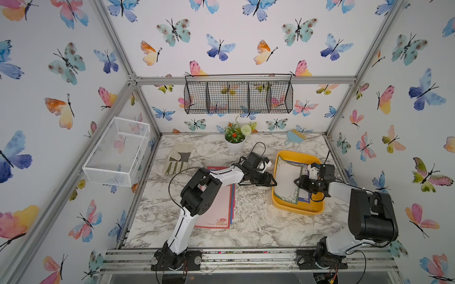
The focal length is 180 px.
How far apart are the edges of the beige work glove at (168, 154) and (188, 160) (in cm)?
13.4
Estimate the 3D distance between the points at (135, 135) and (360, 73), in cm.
115.1
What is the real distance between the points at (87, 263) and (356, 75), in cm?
147.7
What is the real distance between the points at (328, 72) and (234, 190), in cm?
78.9
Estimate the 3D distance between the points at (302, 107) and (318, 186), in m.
0.572
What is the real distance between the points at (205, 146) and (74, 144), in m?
0.649
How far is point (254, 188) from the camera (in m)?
0.969
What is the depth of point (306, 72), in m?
0.944
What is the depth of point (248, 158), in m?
0.808
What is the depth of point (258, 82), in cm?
95.0
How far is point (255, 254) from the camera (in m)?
0.782
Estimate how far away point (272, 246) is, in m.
0.803
